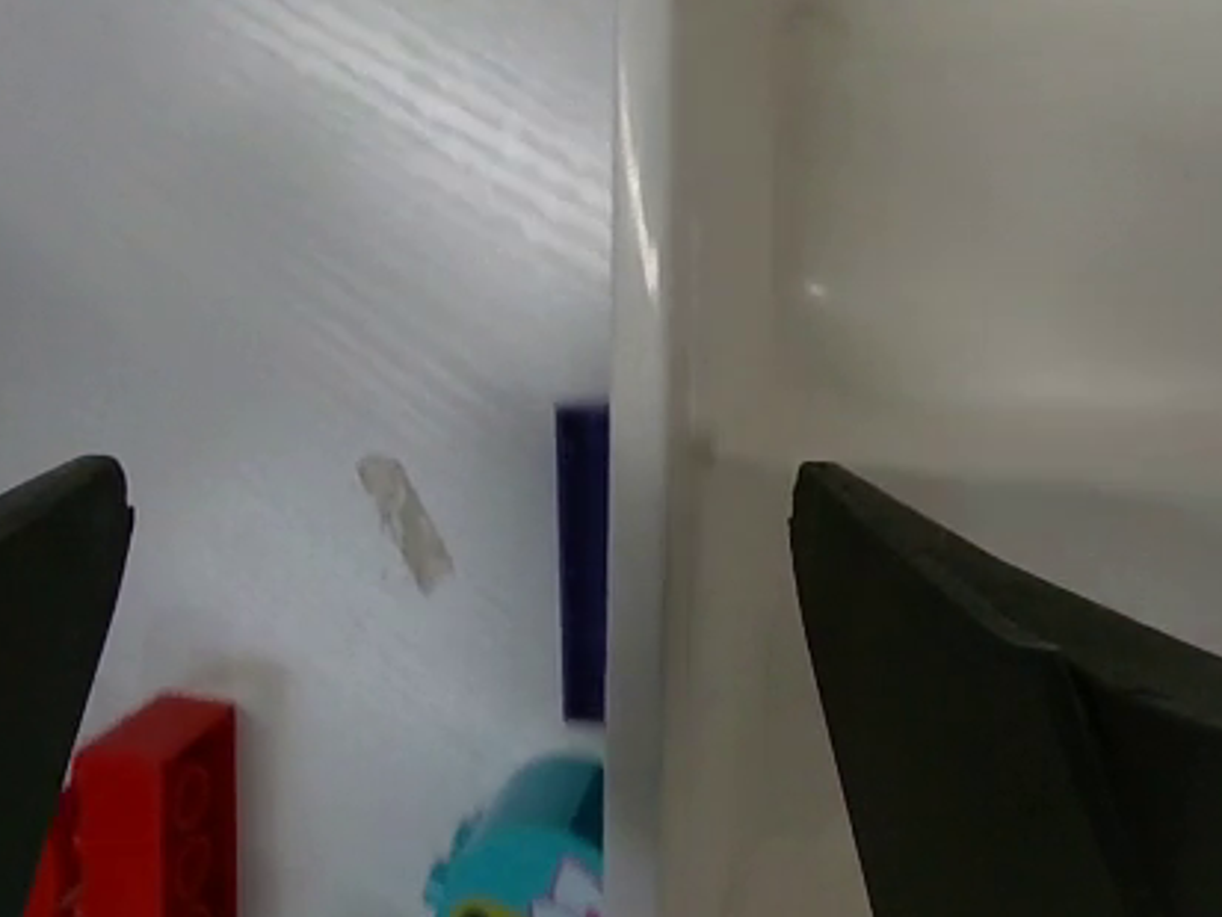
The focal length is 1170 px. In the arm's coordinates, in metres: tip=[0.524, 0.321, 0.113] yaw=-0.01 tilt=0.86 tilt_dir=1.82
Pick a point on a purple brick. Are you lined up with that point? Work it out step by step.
Purple brick: pixel (581, 557)
Going straight down, the gripper lands at: (586, 417)
Gap right in the image ≈ -0.002 m
Gap up in the image ≈ -0.027 m
Image right, in the arm's axes = (cos(yaw), sin(yaw)) = (cos(-0.01), sin(-0.01)) = (1.000, -0.010)
Image up, in the arm's axes = (-sin(yaw), cos(yaw)) = (0.010, 1.000)
Move = gap right × image right + gap up × image up = -0.002 × (1.000, -0.010) + (-0.027) × (0.010, 1.000) = (-0.002, -0.027) m
New position = tip + move = (0.524, 0.321) + (-0.002, -0.027) = (0.522, 0.294) m
Length of the move = √((-0.002)² + (-0.027)²) = 0.027 m
Lined up (within 0.02 m)? 0.027 ≥ 0.02, so no
